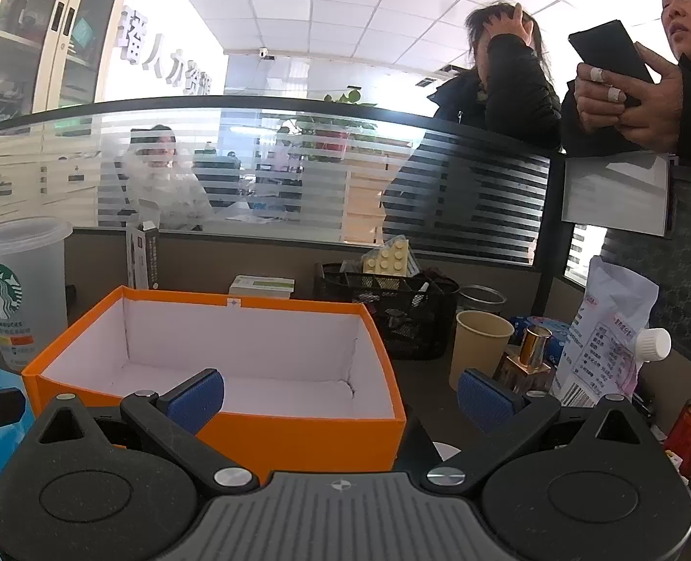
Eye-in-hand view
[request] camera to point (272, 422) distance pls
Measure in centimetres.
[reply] 20.5
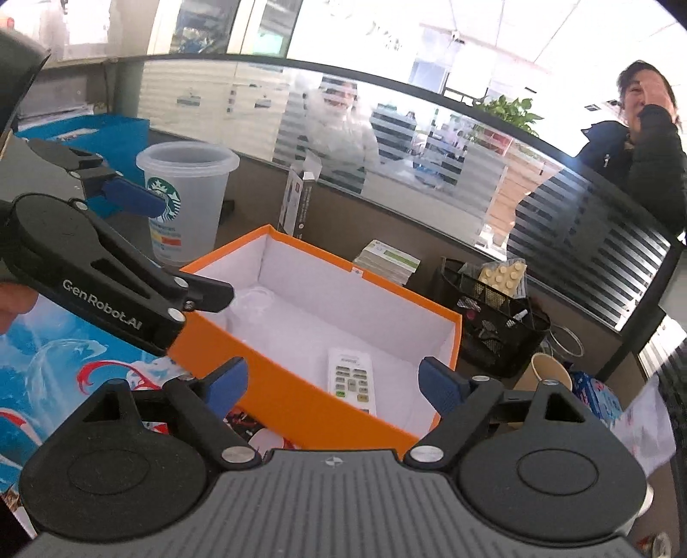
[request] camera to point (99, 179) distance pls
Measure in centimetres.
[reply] 15.3
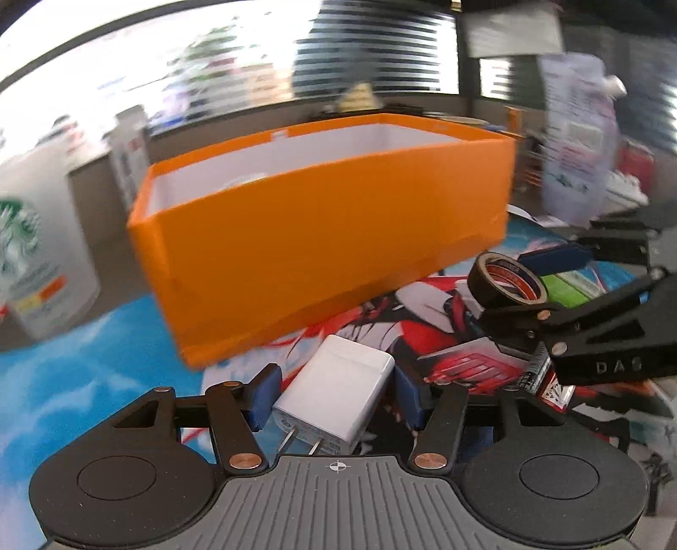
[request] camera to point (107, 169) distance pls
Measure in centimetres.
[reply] 36.0
